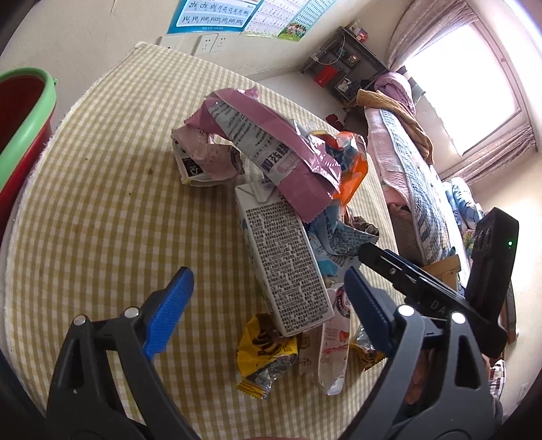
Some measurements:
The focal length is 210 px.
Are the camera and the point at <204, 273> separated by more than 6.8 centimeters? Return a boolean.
True
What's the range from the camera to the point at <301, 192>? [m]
Roughly 0.137 meters
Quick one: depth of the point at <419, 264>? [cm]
Roughly 50.4 centimeters
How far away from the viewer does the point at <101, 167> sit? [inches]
Roughly 5.1 inches
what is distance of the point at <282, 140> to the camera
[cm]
Roughly 13.2 centimeters
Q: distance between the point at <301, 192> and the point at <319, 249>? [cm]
Roughly 7.6 centimeters
